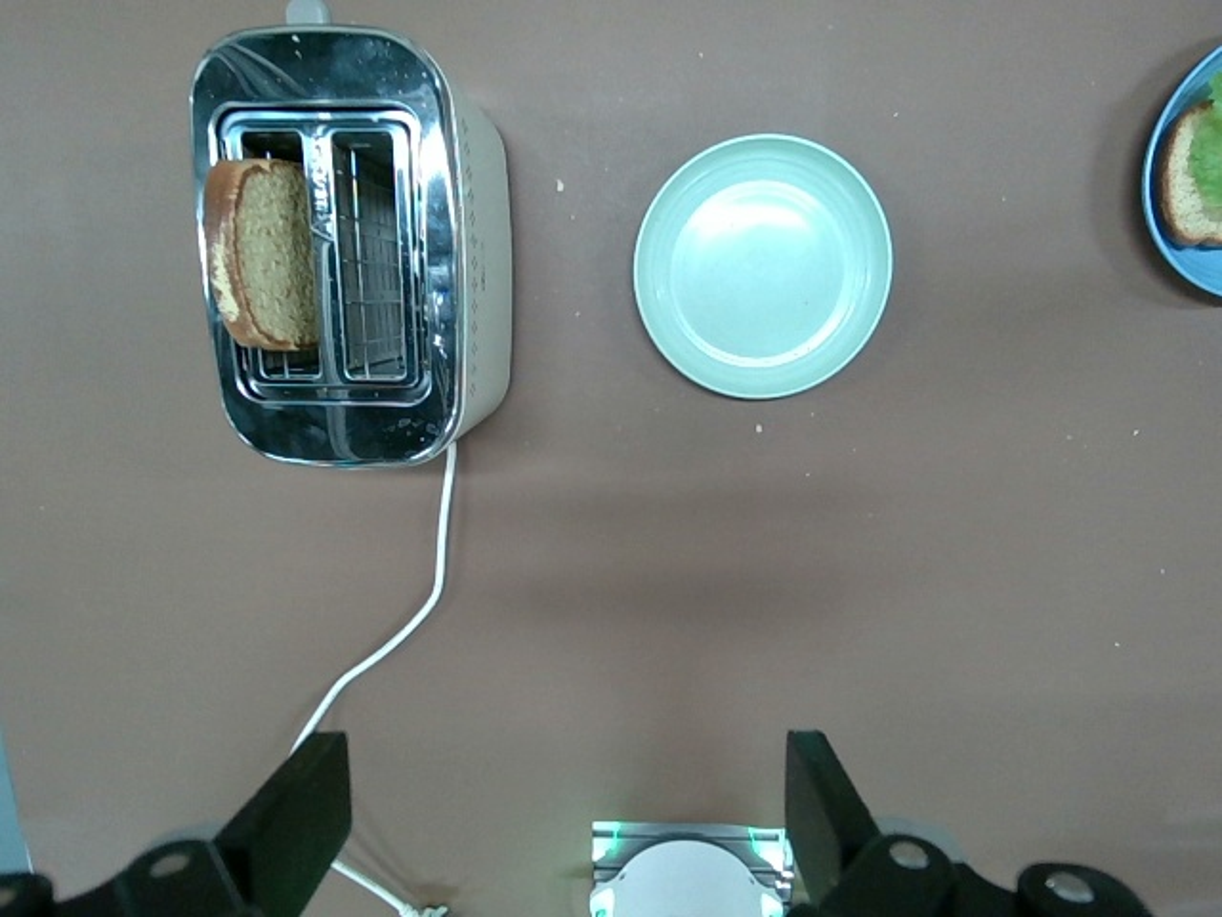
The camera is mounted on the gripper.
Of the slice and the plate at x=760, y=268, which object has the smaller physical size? The slice.
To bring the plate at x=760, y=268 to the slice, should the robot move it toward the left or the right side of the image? Left.
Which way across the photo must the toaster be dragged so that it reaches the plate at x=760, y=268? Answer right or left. Right.
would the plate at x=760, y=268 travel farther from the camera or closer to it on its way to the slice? Closer.
